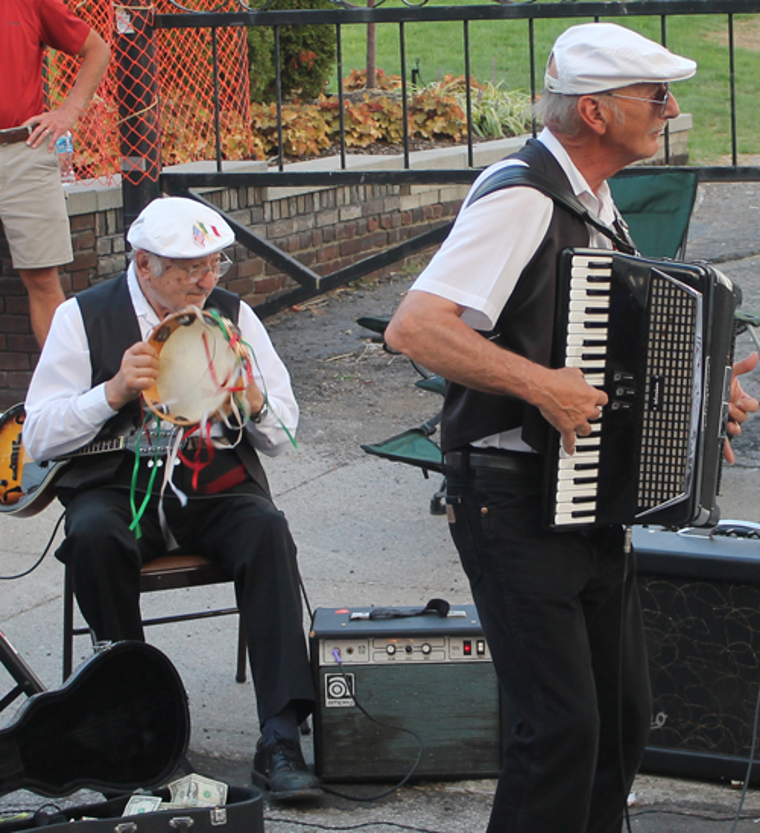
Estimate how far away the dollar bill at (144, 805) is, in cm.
525.0
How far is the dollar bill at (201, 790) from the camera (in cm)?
534.0
